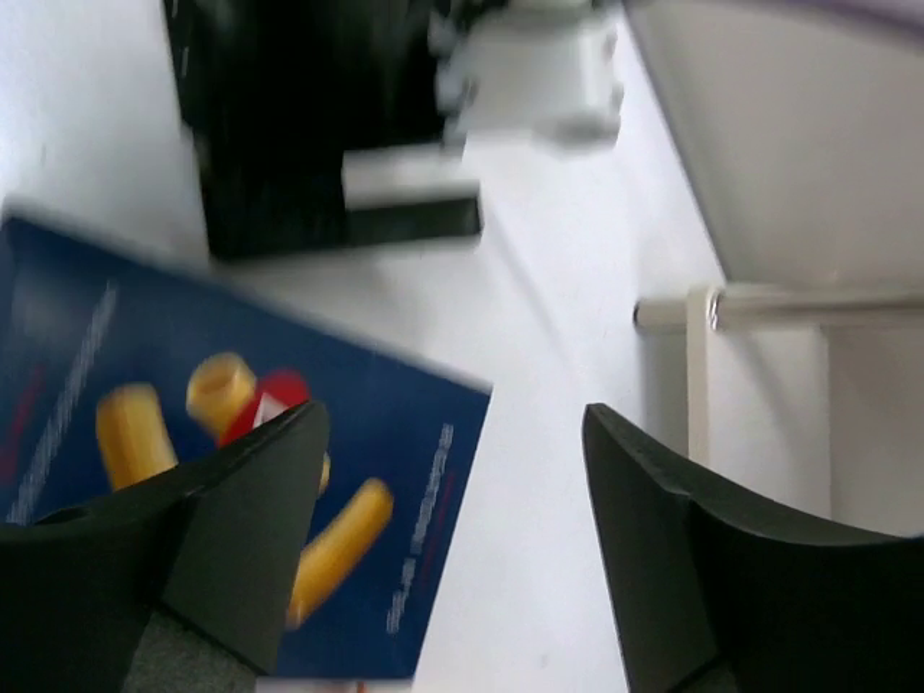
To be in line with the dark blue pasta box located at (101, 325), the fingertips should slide 114 mm to the left.
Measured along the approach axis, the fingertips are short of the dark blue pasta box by 37 mm.
